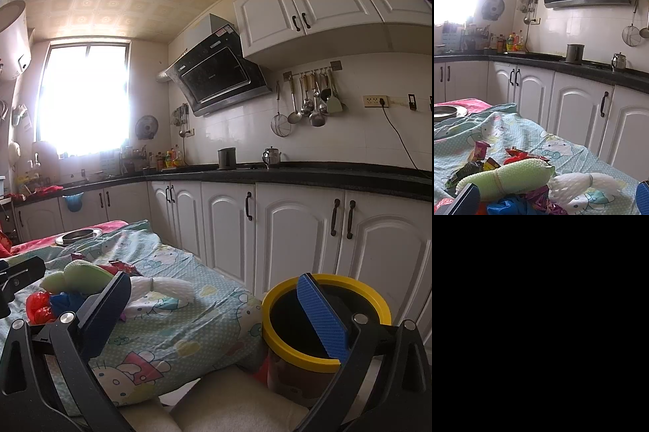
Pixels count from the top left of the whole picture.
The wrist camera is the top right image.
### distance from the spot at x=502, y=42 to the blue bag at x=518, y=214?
217 centimetres

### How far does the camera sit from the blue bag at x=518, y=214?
19 centimetres

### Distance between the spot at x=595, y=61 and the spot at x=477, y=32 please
135 centimetres

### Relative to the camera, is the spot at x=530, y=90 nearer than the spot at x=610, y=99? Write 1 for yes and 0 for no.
0

